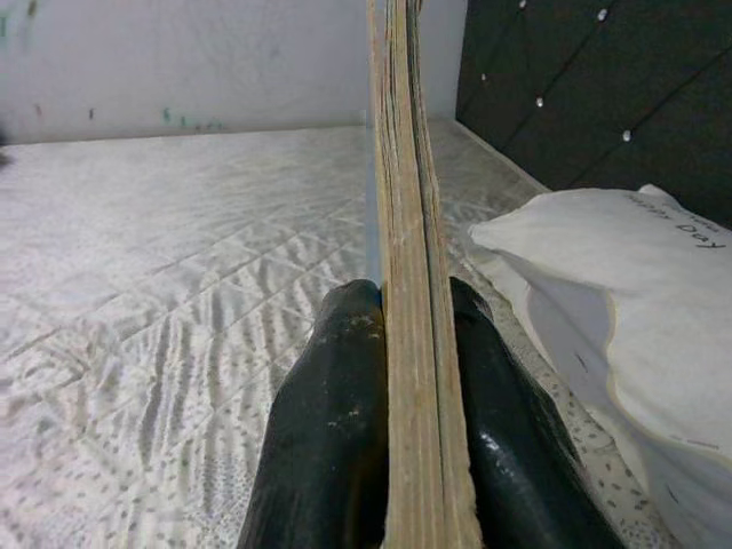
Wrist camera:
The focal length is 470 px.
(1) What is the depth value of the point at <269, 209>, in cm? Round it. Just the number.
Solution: 91
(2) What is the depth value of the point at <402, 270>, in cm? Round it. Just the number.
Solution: 7
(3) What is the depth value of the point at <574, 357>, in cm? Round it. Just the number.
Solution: 53
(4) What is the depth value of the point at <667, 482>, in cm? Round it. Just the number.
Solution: 42
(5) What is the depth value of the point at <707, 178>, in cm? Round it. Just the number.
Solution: 67
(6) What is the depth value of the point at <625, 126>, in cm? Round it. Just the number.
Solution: 80
